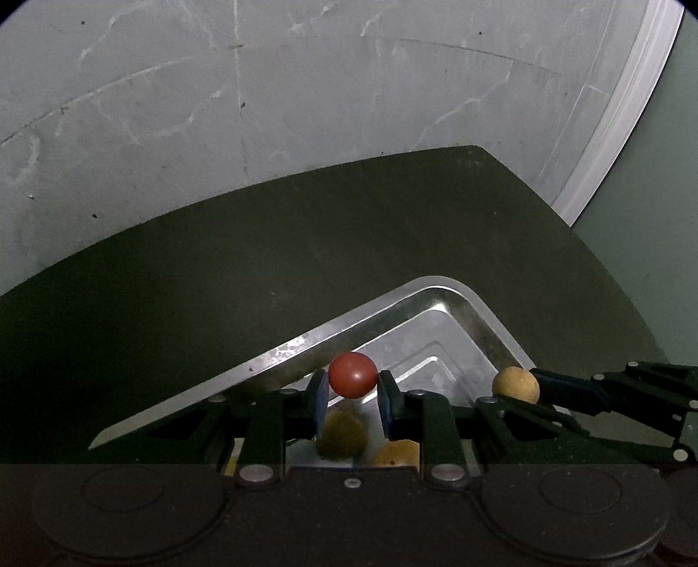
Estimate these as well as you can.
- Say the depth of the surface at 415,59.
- About 10.3 inches
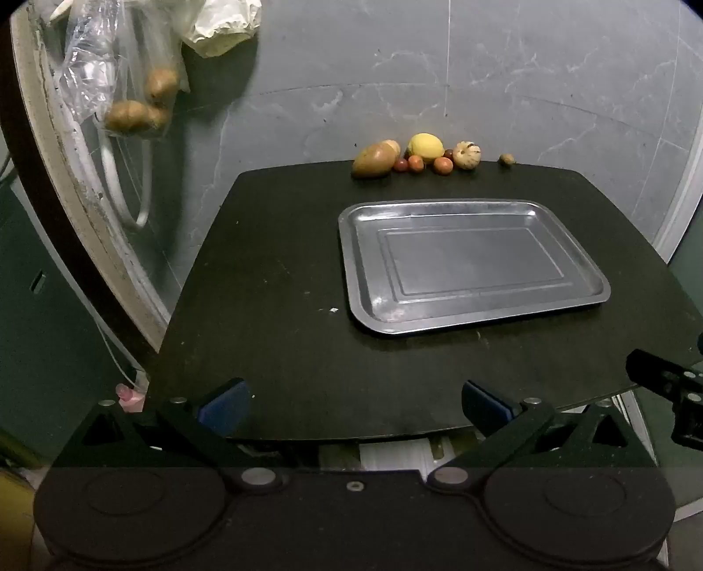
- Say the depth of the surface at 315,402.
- About 9.5 inches
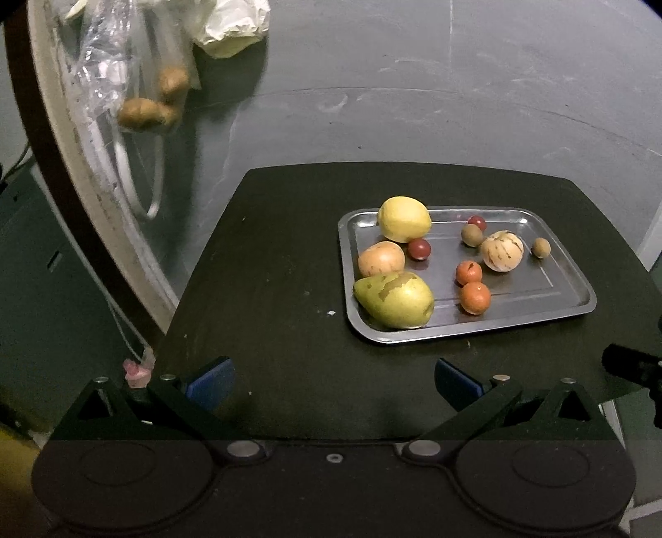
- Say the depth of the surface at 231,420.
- About 8.8 inches
